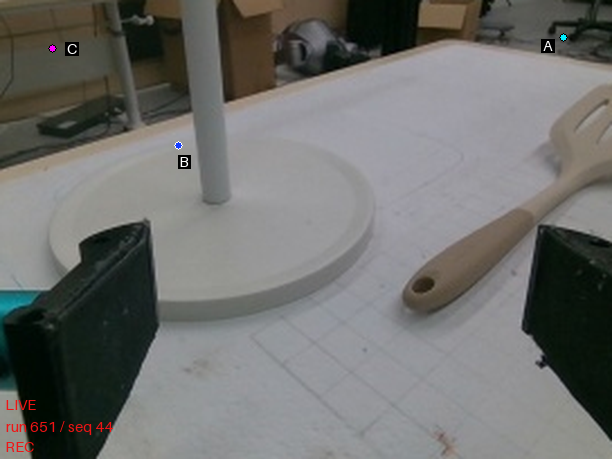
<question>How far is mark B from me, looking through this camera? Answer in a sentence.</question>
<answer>The z-distance from the camera to mark B is 15.9 inches.</answer>
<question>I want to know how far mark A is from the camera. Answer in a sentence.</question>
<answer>Judging by eye, mark A is 133.6 inches from the camera.</answer>
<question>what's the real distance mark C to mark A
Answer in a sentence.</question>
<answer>The vector from mark C to mark A has a length of 127.4 inches.</answer>
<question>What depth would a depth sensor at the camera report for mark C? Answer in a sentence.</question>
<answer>Mark C sits 68.2 inches from the camera.</answer>
